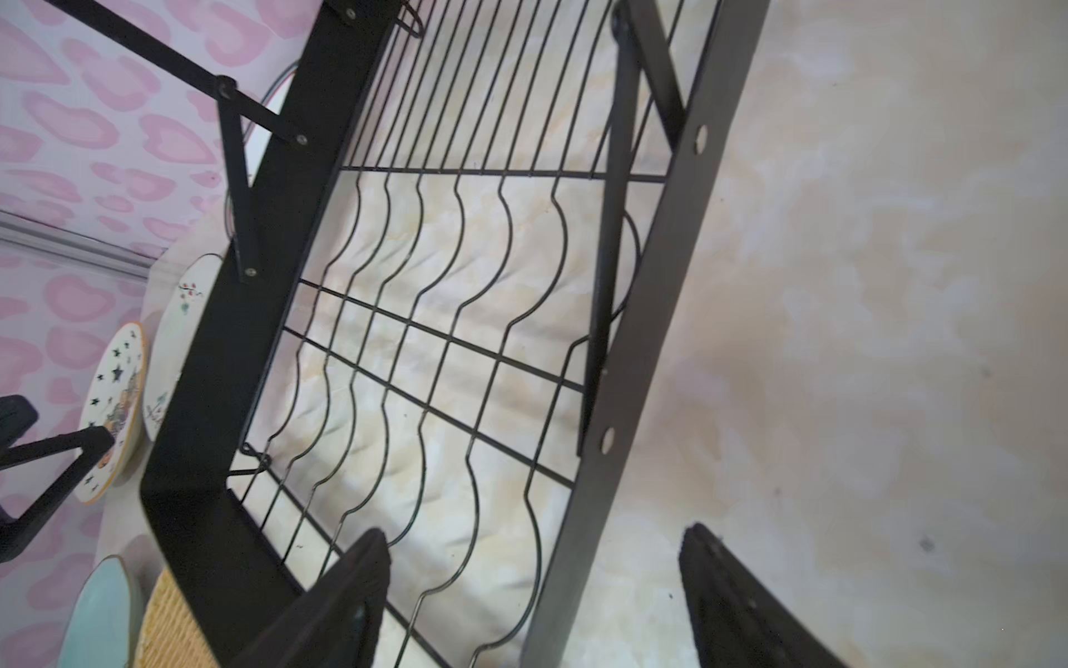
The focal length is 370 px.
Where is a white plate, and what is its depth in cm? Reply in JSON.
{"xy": [179, 321], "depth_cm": 44.9}
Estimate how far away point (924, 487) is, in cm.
11.9
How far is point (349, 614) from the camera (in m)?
0.08
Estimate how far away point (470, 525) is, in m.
0.19
